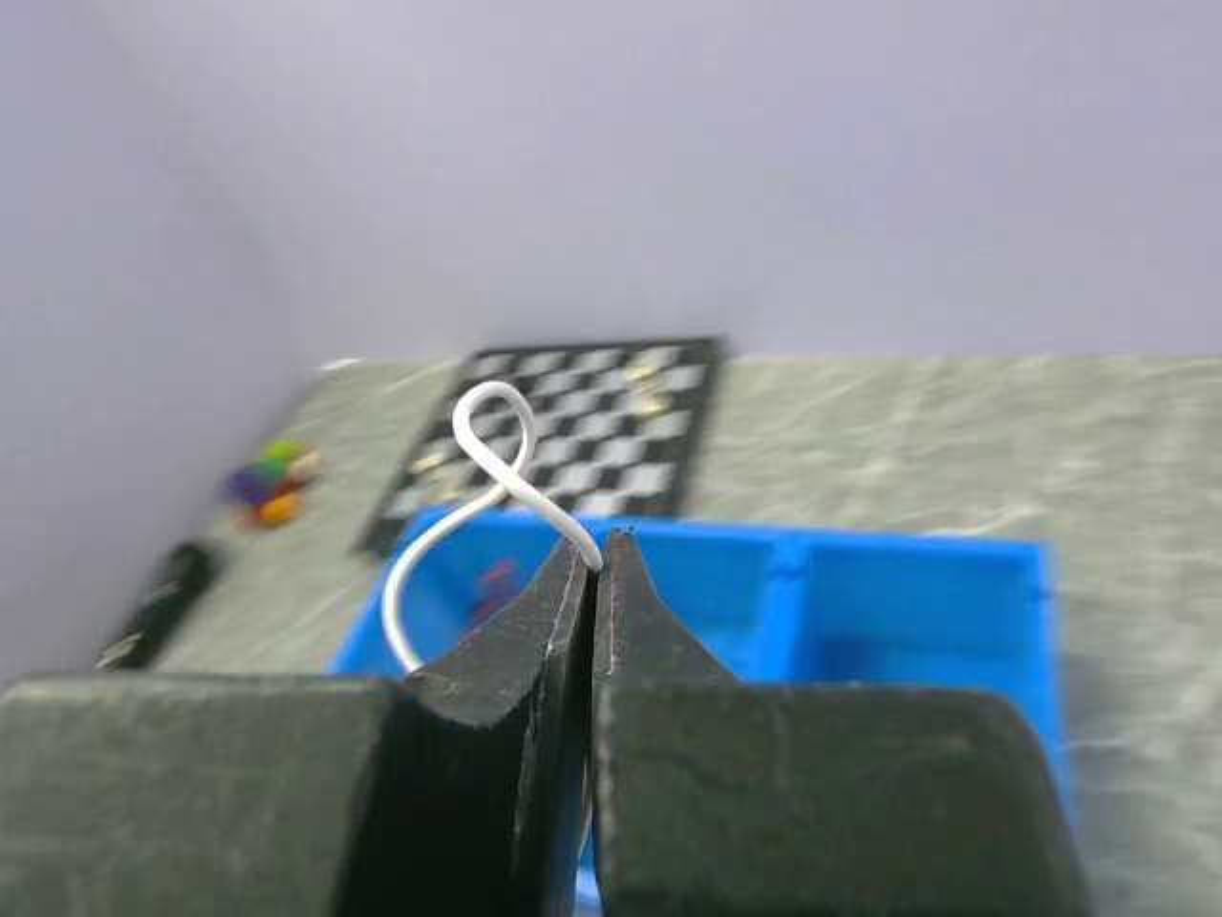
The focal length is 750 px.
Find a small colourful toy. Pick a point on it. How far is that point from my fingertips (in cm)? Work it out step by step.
Where the fingertips would meet: pixel (600, 548), depth ≈ 14.9 cm
Small colourful toy: pixel (264, 486), depth ≈ 81.4 cm
Forward = object depth − fingertip depth = 81.4 − 14.9 = 66.5 cm
Right of the fingertips ≈ -39.0 cm
Down from the fingertips ≈ 1.6 cm
Distance = √(forward² + right² + down²) = √(66.5² + (-39.0)² + 1.6²) = 77.1 cm
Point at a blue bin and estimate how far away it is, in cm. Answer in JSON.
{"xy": [808, 606], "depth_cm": 49.1}
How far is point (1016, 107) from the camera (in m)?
0.573
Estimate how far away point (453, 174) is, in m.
0.785
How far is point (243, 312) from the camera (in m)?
0.959
